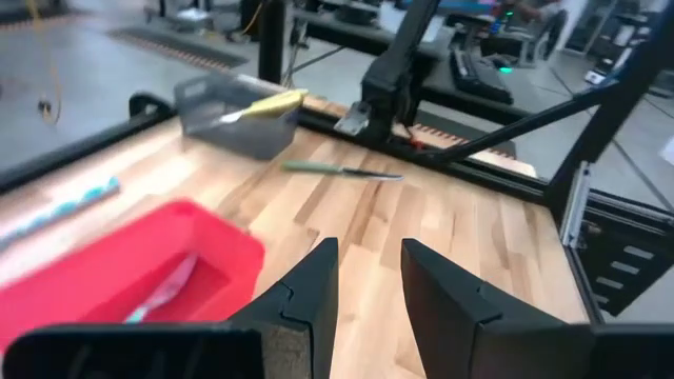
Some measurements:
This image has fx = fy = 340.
Prompt: If the image were flipped top to bottom before planning, on which side, left or right, would the blue-and-white striped handle located at x=66, y=208 appear?
Response: left

Prompt: If the wrist turned the camera toward the blue-and-white striped handle located at x=66, y=208, would it be turning right or left?
Response: left

Prompt: If the picture were flipped upside down, would the blue-and-white striped handle located at x=66, y=208 be below the slim utensil located at x=166, y=290?
Response: yes

Prompt: If a horizontal line swept up the image from its bottom edge, which would it touch first, the blue-and-white striped handle located at x=66, y=208 or the slim utensil located at x=166, y=290?
Response: the slim utensil

Prompt: If grasping right here misses the slim utensil located at x=166, y=290, should the retry be further to the right or left in the camera view?
Response: left

